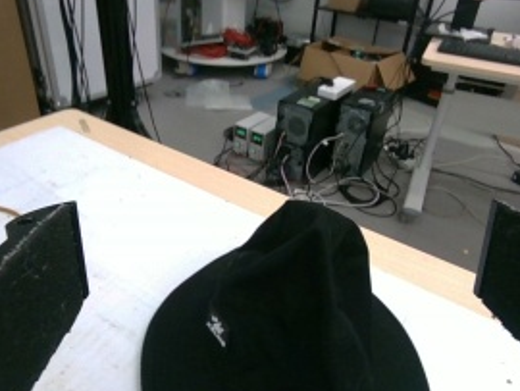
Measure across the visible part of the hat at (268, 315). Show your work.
Real size ≈ 24.1 cm
Endpoints: (155, 315), (393, 315)
Size in the image = 393 - 155 = 238 px
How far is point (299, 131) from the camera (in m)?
1.76
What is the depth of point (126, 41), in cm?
155.8
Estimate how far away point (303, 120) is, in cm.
171.9
